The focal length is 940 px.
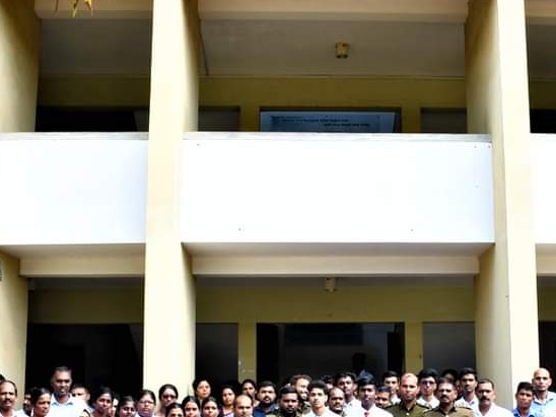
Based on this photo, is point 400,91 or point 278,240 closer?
point 278,240

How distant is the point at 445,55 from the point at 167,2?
4646mm

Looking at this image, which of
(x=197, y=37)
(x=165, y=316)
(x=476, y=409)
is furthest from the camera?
(x=197, y=37)

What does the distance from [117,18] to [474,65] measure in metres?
4.73

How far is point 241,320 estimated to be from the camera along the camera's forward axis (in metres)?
14.3

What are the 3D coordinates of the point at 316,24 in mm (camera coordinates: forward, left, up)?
(13017, -527, 2488)

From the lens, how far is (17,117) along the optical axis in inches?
486

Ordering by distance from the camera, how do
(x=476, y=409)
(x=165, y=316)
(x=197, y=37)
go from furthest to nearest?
(x=197, y=37) → (x=165, y=316) → (x=476, y=409)

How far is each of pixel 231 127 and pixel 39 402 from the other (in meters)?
7.28

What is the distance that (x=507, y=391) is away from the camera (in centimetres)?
1037

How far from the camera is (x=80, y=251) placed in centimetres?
1172

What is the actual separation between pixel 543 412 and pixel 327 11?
5.86 meters

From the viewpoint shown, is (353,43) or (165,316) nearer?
(165,316)

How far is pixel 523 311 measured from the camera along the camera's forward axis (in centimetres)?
1047

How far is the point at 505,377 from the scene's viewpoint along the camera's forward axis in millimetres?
10421

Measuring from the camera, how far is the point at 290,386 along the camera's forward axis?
862cm

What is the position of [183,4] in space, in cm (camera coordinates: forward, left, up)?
(1136, 110, 238)

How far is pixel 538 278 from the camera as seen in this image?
1362cm

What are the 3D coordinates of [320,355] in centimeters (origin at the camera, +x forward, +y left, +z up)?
(1432, -64, -225)

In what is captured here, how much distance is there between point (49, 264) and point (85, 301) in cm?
260

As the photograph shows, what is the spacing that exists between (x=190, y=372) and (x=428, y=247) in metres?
3.27

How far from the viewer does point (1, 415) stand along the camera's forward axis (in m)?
8.08

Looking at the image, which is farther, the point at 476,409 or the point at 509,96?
the point at 509,96
